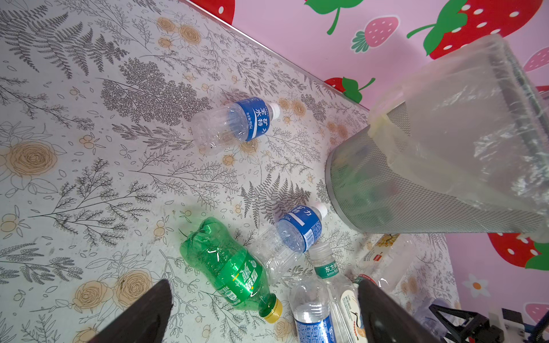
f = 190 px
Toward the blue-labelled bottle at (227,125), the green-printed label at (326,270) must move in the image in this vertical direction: up.
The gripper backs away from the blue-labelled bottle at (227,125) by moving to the right.
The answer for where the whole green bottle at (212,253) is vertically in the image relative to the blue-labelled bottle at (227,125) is down.
